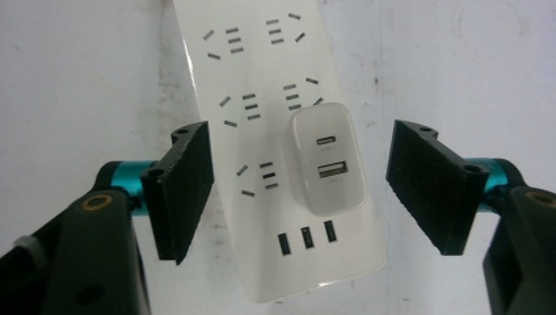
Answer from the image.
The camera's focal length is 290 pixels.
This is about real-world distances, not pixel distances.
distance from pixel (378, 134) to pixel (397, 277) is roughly 10.0 centimetres
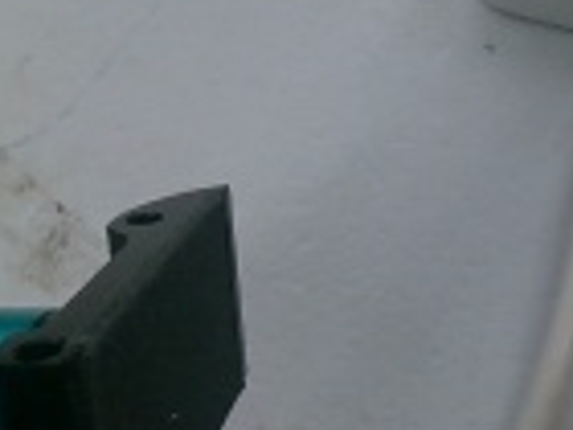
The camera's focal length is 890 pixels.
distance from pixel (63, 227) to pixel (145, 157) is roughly 2.4 centimetres
